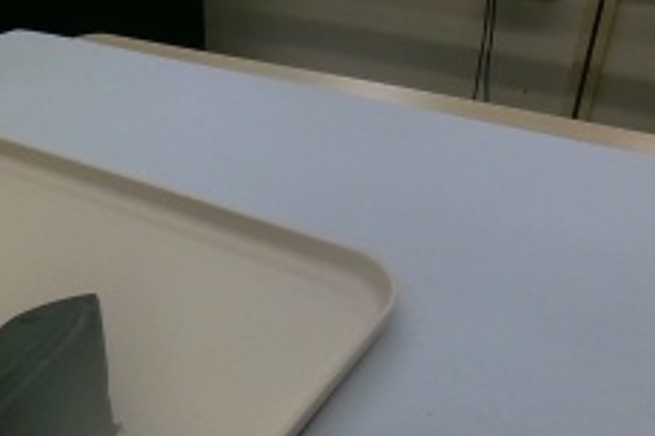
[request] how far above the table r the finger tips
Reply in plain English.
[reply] The tips are 93 mm up.
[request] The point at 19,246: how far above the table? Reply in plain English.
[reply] It's 0 mm up.
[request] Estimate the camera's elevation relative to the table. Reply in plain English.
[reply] It's 161 mm up.
